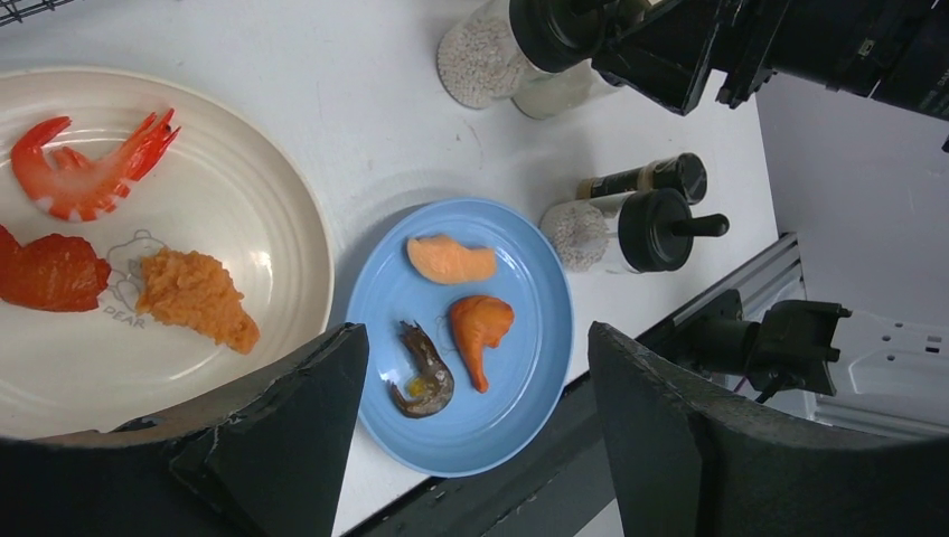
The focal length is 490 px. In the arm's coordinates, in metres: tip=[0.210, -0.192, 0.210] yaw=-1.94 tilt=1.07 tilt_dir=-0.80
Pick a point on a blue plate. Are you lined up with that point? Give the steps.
Blue plate: pixel (452, 444)
Spot straight below the gripper: (301, 314)
Offset right in the picture ≈ 0.113 m
Offset up in the picture ≈ -0.098 m
Picture right, in the arm's axes = (cos(yaw), sin(yaw)) = (cos(-1.94), sin(-1.94)) = (-0.361, -0.933)
Picture up, in the arm's axes = (-sin(yaw), cos(yaw)) = (0.933, -0.361)
Move = offset right × picture right + offset up × picture up = 0.113 × (-0.361, -0.933) + (-0.098) × (0.933, -0.361) = (-0.132, -0.070) m
Goal = tip + move = (0.210, -0.192) + (-0.132, -0.070) = (0.078, -0.262) m
Length of the move = √((-0.132)² + (-0.070)²) = 0.149 m
Lined up (within 0.02 m)? 0.149 ≥ 0.02, so no
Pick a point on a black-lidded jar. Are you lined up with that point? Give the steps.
Black-lidded jar: pixel (654, 228)
Spot straight below the gripper: (301, 314)
Offset right in the picture ≈ 0.215 m
Offset up in the picture ≈ 0.060 m
Picture right, in the arm's axes = (cos(yaw), sin(yaw)) = (cos(-1.94), sin(-1.94)) = (-0.361, -0.933)
Picture up, in the arm's axes = (-sin(yaw), cos(yaw)) = (0.933, -0.361)
Move = offset right × picture right + offset up × picture up = 0.215 × (-0.361, -0.933) + 0.060 × (0.933, -0.361) = (-0.022, -0.222) m
Goal = tip + move = (0.210, -0.192) + (-0.022, -0.222) = (0.188, -0.414) m
Length of the move = √((-0.022)² + (-0.222)²) = 0.223 m
Lined up (within 0.02 m)? 0.223 ≥ 0.02, so no
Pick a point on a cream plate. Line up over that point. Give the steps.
Cream plate: pixel (100, 366)
Spot straight below the gripper: (301, 314)
Offset right in the picture ≈ -0.097 m
Offset up in the picture ≈ -0.025 m
Picture right, in the arm's axes = (cos(yaw), sin(yaw)) = (cos(-1.94), sin(-1.94)) = (-0.361, -0.933)
Picture up, in the arm's axes = (-sin(yaw), cos(yaw)) = (0.933, -0.361)
Move = offset right × picture right + offset up × picture up = -0.097 × (-0.361, -0.933) + (-0.025) × (0.933, -0.361) = (0.012, 0.100) m
Goal = tip + move = (0.210, -0.192) + (0.012, 0.100) = (0.222, -0.092) m
Length of the move = √(0.012² + 0.100²) = 0.101 m
Already lined up (within 0.02 m)? 0.101 ≥ 0.02, so no
